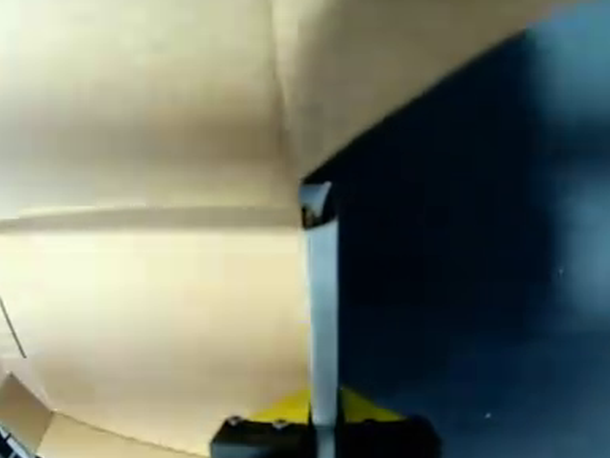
depth to the side wall at 320,311 (mm) ... 73
Euclidean the side wall at 320,311–the point at 103,46 (mm) ... 112
camera-to-point at 461,355 distance (mm) ... 106
nearest pick (the point at 184,192, the point at 330,400) ... point at 330,400
estimated depth of the point at 125,11 (mm) ... 83
the point at 103,46 depth (from camera) (mm) ... 87
